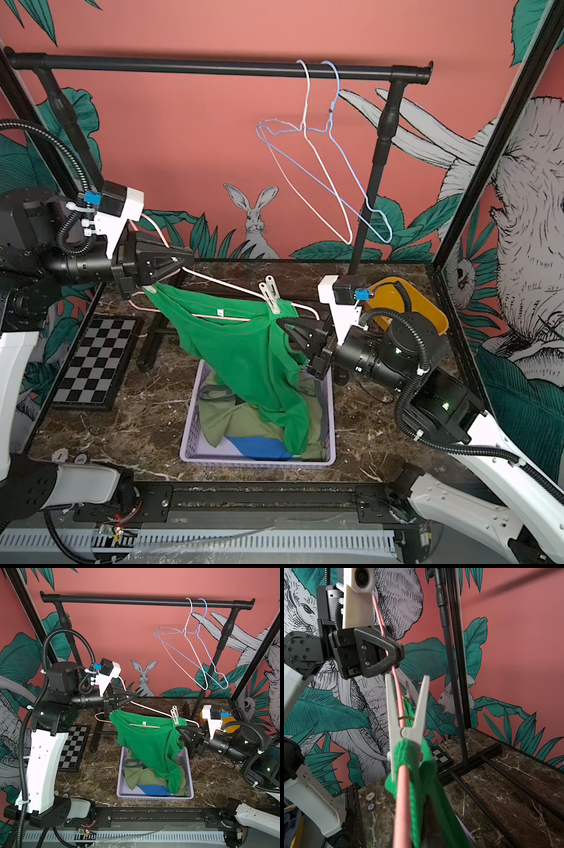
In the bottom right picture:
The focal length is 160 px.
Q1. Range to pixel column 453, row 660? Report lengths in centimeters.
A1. Depth: 53.9 centimeters.

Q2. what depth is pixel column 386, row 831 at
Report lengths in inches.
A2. 20.9 inches or so.

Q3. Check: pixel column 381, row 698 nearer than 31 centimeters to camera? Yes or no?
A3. no

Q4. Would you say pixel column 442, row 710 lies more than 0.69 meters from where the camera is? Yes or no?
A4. yes

